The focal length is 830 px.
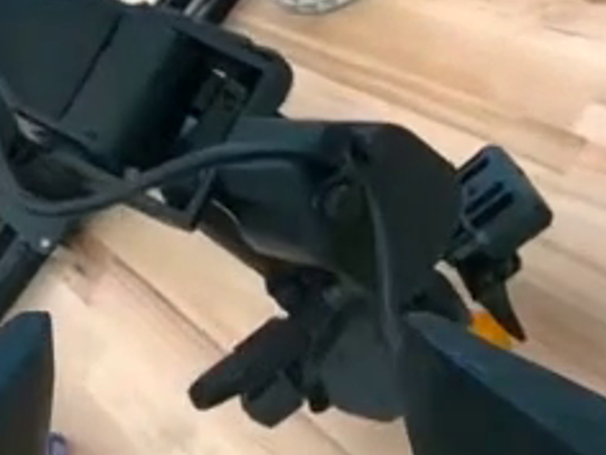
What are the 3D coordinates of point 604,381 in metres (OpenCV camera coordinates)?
(0.151, 0.079, 0.461)

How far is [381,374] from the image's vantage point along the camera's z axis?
36.5cm

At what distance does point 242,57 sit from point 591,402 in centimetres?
27.4

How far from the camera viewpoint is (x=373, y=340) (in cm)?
36.1

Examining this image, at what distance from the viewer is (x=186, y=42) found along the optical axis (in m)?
0.339

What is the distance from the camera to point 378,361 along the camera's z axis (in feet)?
1.189

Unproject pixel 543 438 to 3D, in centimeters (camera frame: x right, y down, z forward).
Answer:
(2.1, 1.9, 7.9)

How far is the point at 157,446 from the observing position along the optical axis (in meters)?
0.568

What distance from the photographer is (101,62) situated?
0.329 metres

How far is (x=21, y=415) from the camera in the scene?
8.4 centimetres

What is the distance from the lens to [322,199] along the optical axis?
0.294 metres

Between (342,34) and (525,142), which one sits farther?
(342,34)

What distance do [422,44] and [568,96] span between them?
0.385ft

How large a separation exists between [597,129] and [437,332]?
17.96 inches

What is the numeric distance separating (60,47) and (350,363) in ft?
0.606

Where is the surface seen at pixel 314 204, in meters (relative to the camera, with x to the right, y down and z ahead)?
(0.003, -0.008, 0.293)

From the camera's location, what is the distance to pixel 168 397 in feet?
1.909

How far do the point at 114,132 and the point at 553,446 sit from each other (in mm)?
270

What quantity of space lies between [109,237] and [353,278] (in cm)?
41.7
